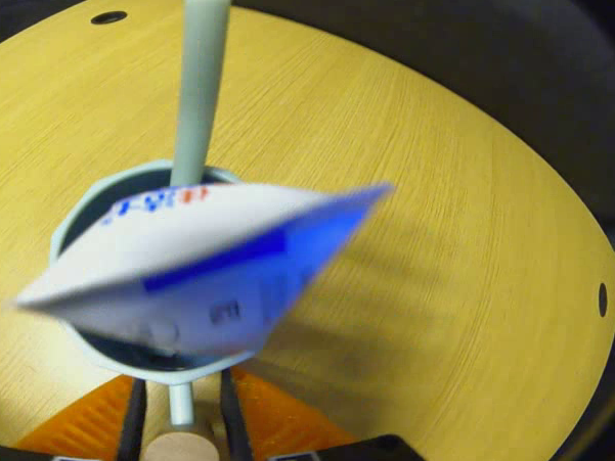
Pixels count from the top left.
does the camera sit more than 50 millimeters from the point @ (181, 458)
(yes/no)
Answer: Yes
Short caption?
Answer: Packet over a pale container
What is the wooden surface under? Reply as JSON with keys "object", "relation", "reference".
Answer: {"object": "wooden surface", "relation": "under", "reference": "pale round container"}
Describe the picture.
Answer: A blurry white and blue packet is seen over a pale round container with a long handle, above a light wood-grain surface, with orange and black gripper parts at the bottom edge.
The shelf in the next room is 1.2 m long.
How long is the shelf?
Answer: 1.2 m
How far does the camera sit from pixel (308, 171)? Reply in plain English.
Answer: 273 millimeters from the camera.
